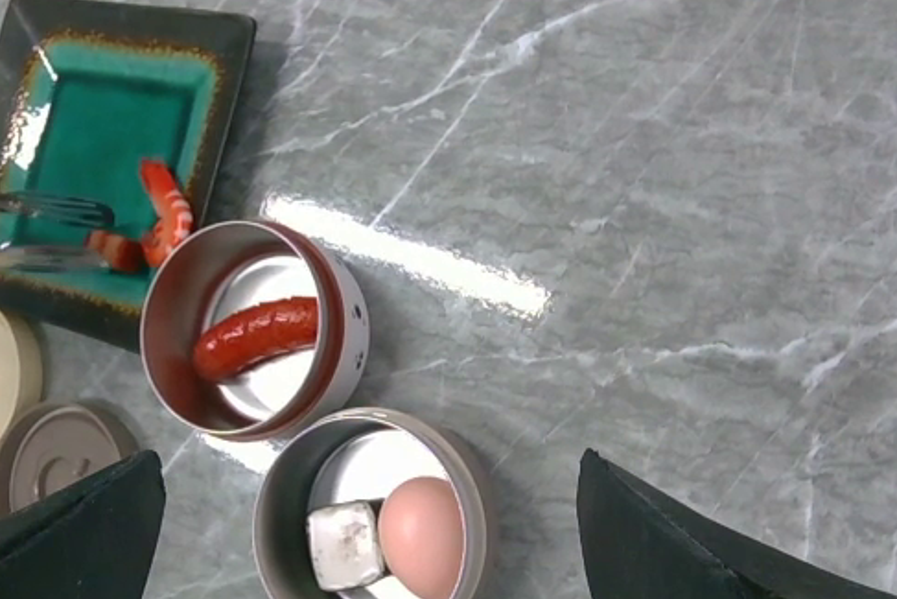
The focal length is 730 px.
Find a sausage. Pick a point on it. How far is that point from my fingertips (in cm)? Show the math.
Where the fingertips would meet: pixel (365, 471), depth ~ 14.9 cm
Sausage: pixel (256, 334), depth ~ 38.4 cm
Ahead = object depth - fingertip depth = 38.4 - 14.9 = 23.5 cm
Right of the fingertips ~ -6.6 cm
Down from the fingertips ~ -4.3 cm
Distance = sqrt(ahead**2 + right**2 + down**2) = sqrt(23.5**2 + (-6.6)**2 + (-4.3)**2) = 24.8 cm
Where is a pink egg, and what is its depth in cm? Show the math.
Location: (420, 522)
Opposite edges: (420, 478), (420, 596)
Apparent span = 596 - 478 = 118 px
Physical span ~ 5.4 cm
Distance from the camera = focal length * physical span / apparent span = 730 * 5.4 / 118 = 33.4 cm
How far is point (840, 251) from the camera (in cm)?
31.5
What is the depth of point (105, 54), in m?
0.465
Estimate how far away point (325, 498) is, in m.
0.385
